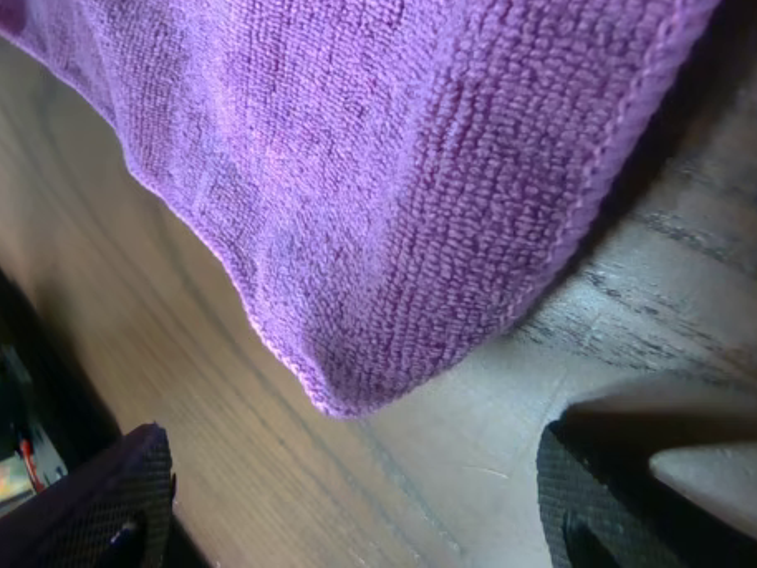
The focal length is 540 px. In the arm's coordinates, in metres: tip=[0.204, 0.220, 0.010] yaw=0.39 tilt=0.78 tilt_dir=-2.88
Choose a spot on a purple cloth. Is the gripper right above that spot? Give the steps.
Purple cloth: at (378, 123)
Where the gripper would land: (438, 403)
Offset right in the image ≈ -0.015 m
Offset up in the image ≈ 0.057 m
Image right, in the arm's axes = (cos(yaw), sin(yaw)) = (cos(0.39), sin(0.39)) = (0.925, 0.380)
Image up, in the arm's axes = (-sin(yaw), cos(yaw)) = (-0.380, 0.925)
Move = offset right * image right + offset up * image up = -0.015 * (0.925, 0.380) + 0.057 * (-0.380, 0.925) = (-0.036, 0.047) m
Goal = tip + move = (0.204, 0.220) + (-0.036, 0.047) = (0.168, 0.267) m
Length of the move = sqrt((-0.036)^2 + 0.047^2) = 0.059 m
Lined up (within 0.02 m)? 0.059 >= 0.02, so no
